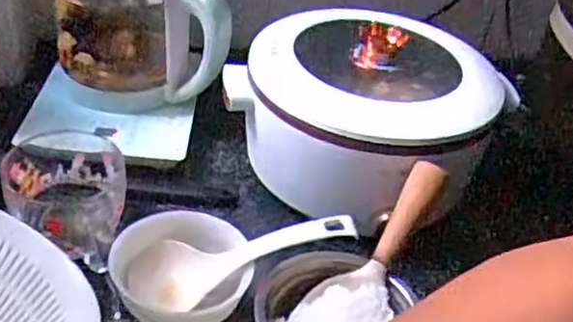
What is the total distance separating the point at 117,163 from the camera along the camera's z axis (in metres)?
0.636

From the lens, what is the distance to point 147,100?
2.529 feet

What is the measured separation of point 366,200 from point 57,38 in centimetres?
38.5

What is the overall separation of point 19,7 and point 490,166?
1.666 ft

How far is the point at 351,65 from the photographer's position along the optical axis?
0.673 metres

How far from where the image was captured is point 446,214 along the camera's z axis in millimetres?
650

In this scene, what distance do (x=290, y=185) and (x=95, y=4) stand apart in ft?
0.930

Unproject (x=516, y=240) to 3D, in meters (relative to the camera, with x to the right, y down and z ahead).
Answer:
(0.228, 0.079, 0.671)

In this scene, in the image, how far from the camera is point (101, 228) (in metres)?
0.589

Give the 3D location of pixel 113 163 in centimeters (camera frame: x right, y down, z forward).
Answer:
(-16.7, 0.2, 64.1)

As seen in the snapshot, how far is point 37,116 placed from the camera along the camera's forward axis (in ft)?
2.406

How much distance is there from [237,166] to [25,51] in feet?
0.859

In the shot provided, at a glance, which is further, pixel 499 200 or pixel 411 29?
pixel 411 29

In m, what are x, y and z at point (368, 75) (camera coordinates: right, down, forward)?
(0.083, -0.087, 0.681)

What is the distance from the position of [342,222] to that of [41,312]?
9.82 inches

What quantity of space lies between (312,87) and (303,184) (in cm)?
11.4

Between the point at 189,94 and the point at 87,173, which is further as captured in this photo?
the point at 189,94

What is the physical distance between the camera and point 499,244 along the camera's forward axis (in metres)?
0.669

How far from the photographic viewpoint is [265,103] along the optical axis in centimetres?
64.1

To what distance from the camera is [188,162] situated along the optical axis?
720mm
